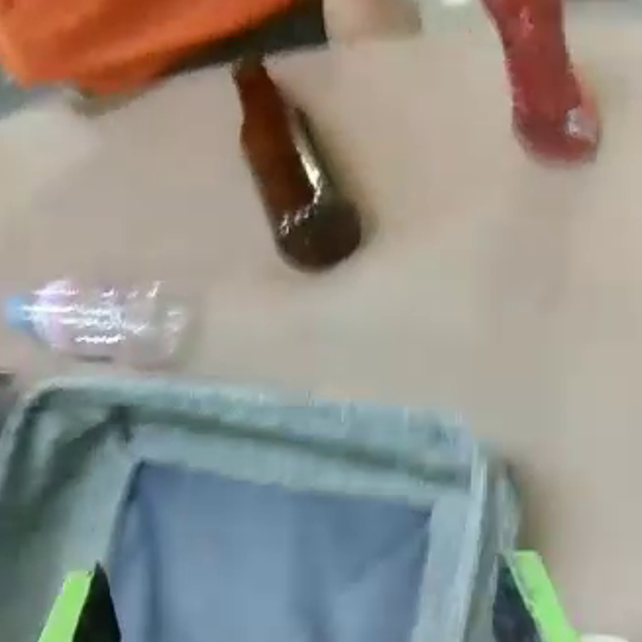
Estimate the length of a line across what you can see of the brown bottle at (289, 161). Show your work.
Physical size ≈ 4.3 cm
Endpoints: (255, 180), (315, 148)
Size in pixels = sqrt((315 - 255)^2 + (180 - 148)^2) = 68 px
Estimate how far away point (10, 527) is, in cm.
41.3
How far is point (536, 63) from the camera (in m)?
0.327
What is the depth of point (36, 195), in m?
0.640
